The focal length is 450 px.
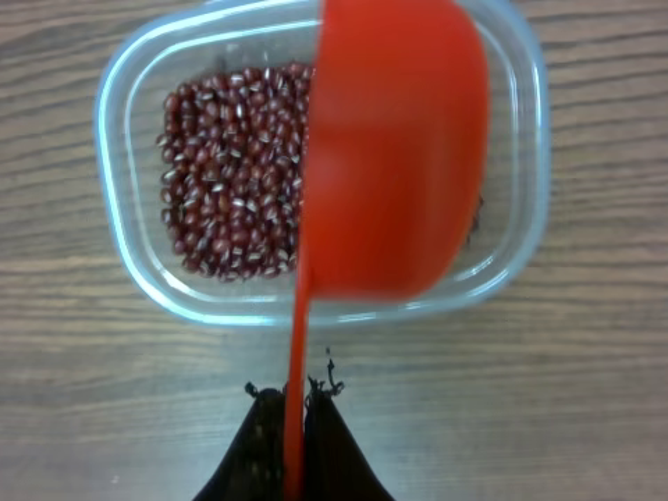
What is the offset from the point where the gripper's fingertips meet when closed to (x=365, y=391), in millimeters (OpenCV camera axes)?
(24, 45, 160)

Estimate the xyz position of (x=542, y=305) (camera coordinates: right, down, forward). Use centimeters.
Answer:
(10.9, 2.9, 24.5)

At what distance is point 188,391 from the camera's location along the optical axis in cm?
25.6

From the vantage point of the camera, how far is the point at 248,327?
0.249m

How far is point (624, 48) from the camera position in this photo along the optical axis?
0.718 ft

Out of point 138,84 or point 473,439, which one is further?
point 473,439

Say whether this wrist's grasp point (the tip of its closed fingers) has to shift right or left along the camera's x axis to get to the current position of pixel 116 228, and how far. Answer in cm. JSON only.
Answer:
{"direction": "left", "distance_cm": 7.4}

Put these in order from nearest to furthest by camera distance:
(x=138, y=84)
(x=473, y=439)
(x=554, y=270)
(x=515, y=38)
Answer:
(x=138, y=84)
(x=515, y=38)
(x=554, y=270)
(x=473, y=439)

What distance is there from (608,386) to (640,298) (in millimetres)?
51

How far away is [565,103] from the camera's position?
0.224m

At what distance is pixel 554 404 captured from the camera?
0.256m

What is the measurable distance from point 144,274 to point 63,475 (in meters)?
0.191

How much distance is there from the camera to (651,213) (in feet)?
0.770

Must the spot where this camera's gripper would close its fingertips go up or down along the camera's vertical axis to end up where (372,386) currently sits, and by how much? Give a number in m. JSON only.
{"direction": "down", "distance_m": 0.041}

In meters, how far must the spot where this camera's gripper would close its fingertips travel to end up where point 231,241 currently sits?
0.110

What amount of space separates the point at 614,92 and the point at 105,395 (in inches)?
12.40

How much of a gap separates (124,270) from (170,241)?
0.078 m

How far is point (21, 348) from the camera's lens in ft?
0.824

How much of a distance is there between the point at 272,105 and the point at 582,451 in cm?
25.1

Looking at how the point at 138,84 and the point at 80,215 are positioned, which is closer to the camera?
the point at 138,84

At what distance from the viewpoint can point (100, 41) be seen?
217mm

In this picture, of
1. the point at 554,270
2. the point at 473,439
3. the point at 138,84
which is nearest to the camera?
the point at 138,84

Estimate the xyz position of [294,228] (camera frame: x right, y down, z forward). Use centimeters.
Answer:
(-1.7, -0.9, 19.4)

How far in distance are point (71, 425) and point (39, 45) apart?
8.43 inches

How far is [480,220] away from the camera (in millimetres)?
236

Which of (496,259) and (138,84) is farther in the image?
(496,259)

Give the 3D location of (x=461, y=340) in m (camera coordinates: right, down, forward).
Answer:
(0.068, 0.048, 0.249)
